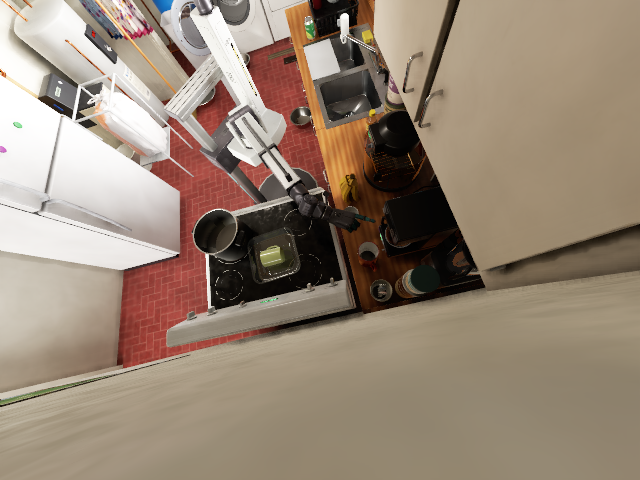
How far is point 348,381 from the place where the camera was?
9.2 centimetres

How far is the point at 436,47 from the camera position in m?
0.517

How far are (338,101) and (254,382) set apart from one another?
1925 mm

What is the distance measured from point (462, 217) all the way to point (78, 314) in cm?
294.2

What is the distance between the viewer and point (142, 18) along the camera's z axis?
2.333 meters

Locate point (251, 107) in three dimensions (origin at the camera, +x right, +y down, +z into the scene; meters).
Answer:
(-0.367, -0.710, 1.208)

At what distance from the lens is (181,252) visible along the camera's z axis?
2.416 m

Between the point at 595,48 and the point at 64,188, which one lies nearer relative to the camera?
the point at 595,48

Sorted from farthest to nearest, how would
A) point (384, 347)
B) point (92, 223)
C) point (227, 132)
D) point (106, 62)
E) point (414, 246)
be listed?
point (106, 62) → point (92, 223) → point (227, 132) → point (414, 246) → point (384, 347)

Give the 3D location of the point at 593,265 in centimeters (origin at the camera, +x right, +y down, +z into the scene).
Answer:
(38.7, 3.6, 31.9)

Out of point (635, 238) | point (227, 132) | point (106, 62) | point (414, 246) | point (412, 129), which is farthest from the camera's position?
point (106, 62)

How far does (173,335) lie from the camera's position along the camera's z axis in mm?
909

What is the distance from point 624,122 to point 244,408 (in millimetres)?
421

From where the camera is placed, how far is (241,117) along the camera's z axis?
1184mm

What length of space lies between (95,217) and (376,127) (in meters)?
1.953

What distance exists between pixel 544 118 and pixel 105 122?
280.4 centimetres

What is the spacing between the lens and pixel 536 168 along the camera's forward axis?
13.60 inches

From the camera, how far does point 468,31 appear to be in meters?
0.408

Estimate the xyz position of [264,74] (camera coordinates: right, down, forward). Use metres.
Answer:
(-0.737, -2.198, 2.994)

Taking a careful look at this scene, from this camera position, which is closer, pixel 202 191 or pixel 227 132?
pixel 227 132

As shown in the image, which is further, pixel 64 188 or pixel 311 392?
pixel 64 188

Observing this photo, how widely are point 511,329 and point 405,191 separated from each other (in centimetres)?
120.1

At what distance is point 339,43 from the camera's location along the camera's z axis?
1.686m
